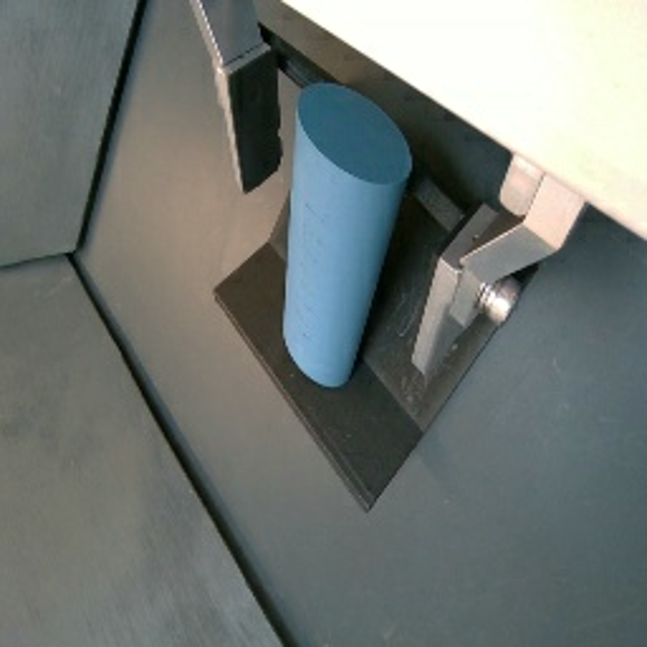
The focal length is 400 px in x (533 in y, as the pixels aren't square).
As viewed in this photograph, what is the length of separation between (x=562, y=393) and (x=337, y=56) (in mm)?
164

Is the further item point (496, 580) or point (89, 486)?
point (89, 486)

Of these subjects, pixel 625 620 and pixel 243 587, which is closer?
pixel 625 620

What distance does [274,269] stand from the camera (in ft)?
0.746

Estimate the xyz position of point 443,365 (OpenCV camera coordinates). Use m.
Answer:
(0.060, 0.015, 0.186)

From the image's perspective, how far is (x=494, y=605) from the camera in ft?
0.623

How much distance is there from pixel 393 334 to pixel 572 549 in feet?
0.344

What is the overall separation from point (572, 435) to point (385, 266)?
0.099 metres

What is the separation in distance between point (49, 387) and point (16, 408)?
2.6cm

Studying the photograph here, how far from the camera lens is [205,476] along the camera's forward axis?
294 mm

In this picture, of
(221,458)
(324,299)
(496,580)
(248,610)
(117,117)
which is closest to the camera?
(324,299)

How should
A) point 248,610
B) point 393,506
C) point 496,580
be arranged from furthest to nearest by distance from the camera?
point 248,610 → point 393,506 → point 496,580

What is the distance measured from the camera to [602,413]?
0.526ft

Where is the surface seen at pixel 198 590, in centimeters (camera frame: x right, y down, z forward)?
(-8.0, 13.5, 26.4)

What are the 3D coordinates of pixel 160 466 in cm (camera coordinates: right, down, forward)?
(-11.6, 8.0, 29.4)

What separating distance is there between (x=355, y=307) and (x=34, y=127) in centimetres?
30.0

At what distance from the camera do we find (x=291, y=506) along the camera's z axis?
0.827 feet

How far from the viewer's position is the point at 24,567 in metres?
0.271

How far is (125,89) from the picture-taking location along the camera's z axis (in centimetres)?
30.3

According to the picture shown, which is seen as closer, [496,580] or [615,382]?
[615,382]

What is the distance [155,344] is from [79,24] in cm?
18.1

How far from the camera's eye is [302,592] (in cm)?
25.4

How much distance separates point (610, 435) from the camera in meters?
0.159
